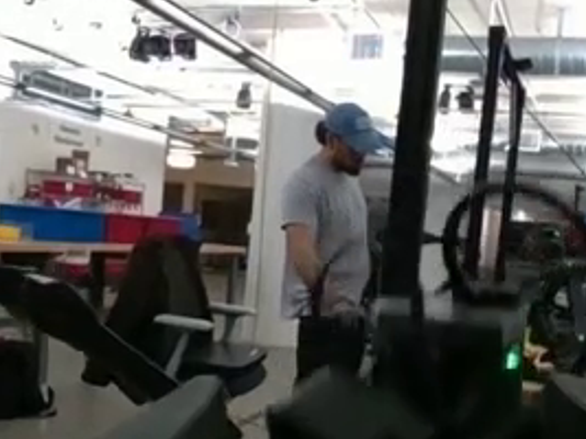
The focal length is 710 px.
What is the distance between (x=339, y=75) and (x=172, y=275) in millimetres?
2917

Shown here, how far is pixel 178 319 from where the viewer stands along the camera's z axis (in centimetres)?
305.1

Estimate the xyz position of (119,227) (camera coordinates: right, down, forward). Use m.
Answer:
(-1.114, 0.058, 4.676)

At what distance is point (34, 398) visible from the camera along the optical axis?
376.6 cm

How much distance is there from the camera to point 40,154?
582.8cm

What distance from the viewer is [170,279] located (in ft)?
10.463

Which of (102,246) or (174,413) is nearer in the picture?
(174,413)

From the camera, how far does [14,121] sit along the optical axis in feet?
19.077

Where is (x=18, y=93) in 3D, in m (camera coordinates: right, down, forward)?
(-2.153, -0.980, 5.817)

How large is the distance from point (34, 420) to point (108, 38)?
321.6 centimetres

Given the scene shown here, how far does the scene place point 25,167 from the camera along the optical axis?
580.6cm

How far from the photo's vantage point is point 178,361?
3045 millimetres

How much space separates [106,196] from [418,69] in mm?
5251

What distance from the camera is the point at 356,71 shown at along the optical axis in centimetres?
563.2

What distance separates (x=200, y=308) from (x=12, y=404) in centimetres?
120.2
